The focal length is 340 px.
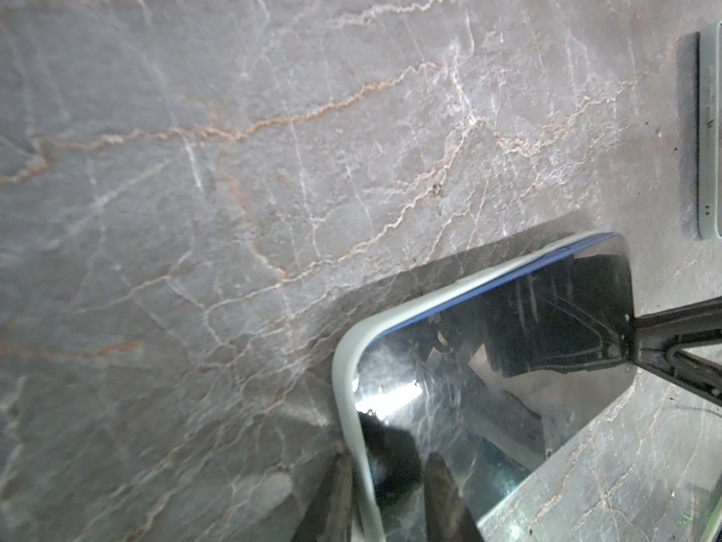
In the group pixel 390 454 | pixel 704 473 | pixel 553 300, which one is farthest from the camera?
pixel 704 473

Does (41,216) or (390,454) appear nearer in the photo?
(41,216)

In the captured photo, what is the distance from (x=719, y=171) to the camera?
23.5 centimetres

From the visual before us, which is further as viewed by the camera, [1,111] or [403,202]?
[403,202]

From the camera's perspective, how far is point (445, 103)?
0.116m

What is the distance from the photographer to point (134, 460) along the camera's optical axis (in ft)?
0.248

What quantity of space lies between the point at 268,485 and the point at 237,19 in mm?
108

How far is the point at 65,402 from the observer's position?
2.76 inches

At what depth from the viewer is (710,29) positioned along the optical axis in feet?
0.762

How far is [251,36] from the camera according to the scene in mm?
86

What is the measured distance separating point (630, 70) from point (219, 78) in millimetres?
222

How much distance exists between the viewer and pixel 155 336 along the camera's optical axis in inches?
3.03

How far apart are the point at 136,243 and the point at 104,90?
29 mm

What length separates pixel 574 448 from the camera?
160mm

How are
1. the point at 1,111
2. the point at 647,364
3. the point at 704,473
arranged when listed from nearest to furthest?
the point at 1,111 → the point at 647,364 → the point at 704,473

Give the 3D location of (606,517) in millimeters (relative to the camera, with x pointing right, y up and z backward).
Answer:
(136, -128, -178)

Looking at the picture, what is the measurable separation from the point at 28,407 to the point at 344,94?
0.314 feet

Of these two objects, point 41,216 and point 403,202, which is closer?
point 41,216

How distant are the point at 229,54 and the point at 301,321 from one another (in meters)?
0.063

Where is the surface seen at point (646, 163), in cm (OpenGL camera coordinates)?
(17.4, 6.1, -19.6)

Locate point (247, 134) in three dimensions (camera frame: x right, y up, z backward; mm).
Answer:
(-27, 31, -85)

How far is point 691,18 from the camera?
231 mm

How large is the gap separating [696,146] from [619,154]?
0.129 metres
